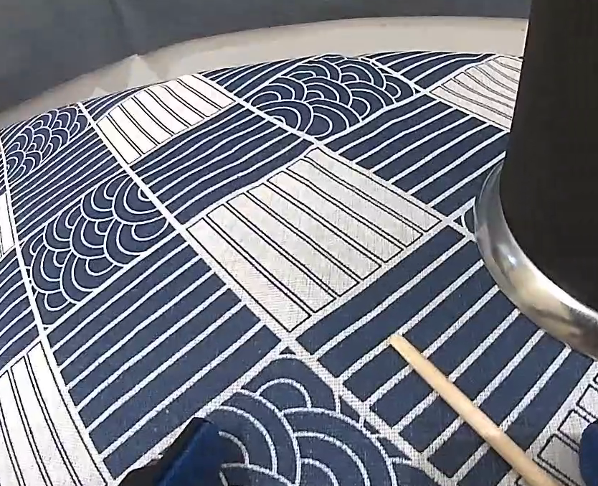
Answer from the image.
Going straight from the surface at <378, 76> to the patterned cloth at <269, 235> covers 0.13 metres.
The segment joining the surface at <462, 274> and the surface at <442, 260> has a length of 0.01 metres.
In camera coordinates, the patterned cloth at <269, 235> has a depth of 0.17 metres.
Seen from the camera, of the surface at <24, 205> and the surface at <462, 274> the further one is the surface at <24, 205>.
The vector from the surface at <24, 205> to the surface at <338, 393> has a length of 0.22 metres.
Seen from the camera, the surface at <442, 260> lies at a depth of 0.15 metres.
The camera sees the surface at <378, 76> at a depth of 0.24 metres.
